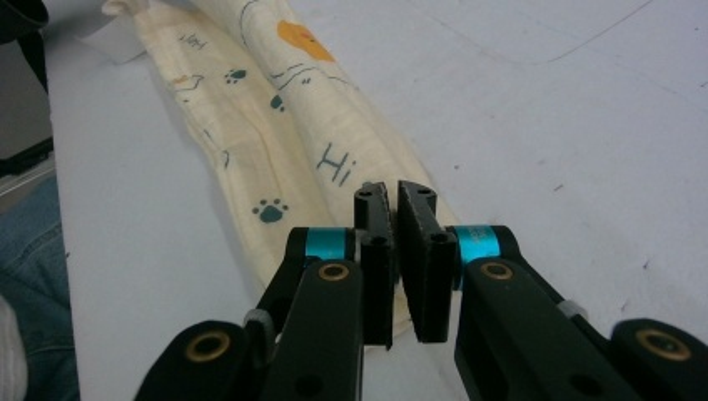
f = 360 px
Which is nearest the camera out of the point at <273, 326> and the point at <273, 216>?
the point at <273, 326>
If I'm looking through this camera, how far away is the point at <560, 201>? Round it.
0.15m
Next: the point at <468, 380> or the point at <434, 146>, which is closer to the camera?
the point at <468, 380>
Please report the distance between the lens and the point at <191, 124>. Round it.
0.23m
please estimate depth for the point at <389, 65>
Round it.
0.22m
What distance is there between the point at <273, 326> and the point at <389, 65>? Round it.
0.19m
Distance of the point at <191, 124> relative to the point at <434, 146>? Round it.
0.15m
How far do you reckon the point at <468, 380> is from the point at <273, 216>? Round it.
0.13m
